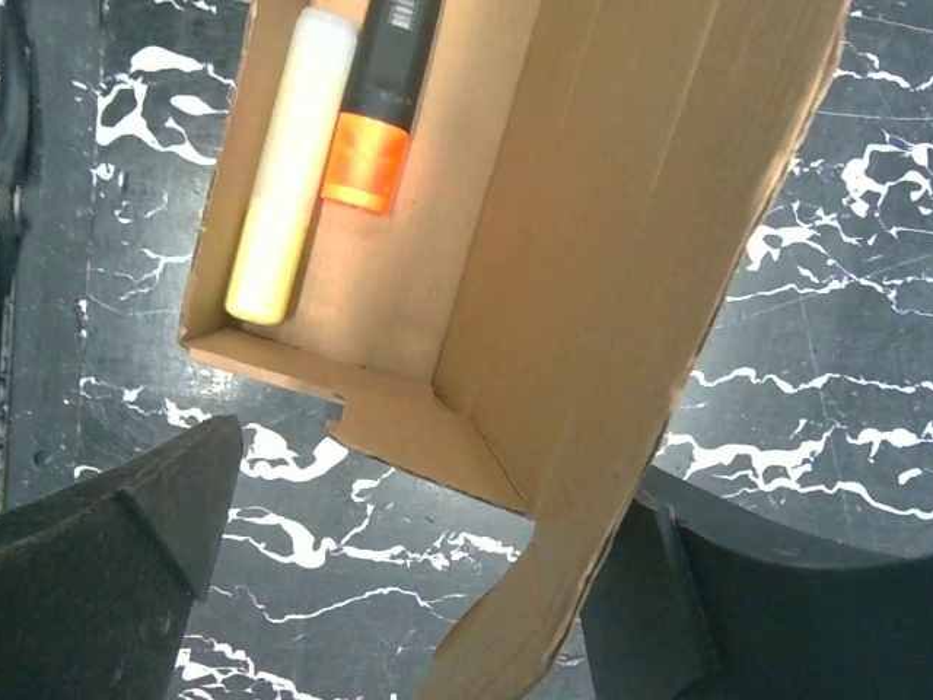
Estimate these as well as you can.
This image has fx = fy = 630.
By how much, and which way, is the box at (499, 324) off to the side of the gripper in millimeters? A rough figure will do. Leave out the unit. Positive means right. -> +31
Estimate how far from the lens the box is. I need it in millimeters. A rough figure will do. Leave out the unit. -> 196
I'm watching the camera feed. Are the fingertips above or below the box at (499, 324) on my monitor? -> below
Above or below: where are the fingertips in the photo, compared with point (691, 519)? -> above
